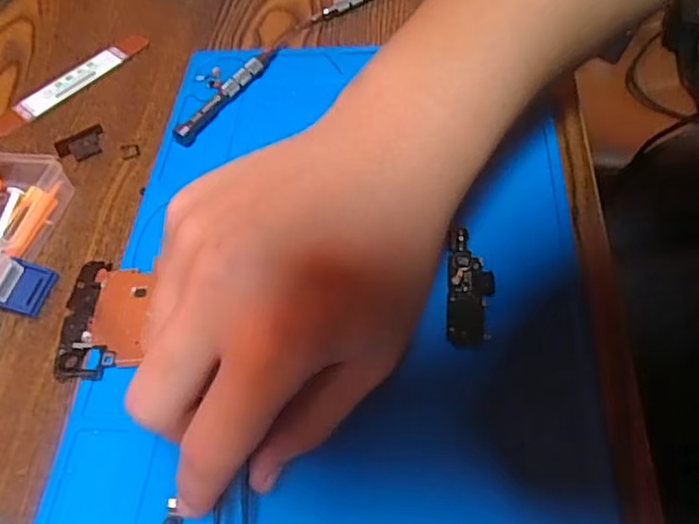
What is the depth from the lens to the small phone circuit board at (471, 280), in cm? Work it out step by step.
Edge pixels: (465, 227), (462, 348)
True size across the line of sight ≈ 5.8 cm
Size in the image = sqrt((465 - 462)^2 + (348 - 227)^2) = 121 px
Focal length ≈ 620 px
Depth = focal length * true size / size in the image = 620 * 5.8 / 121 = 29.7 cm
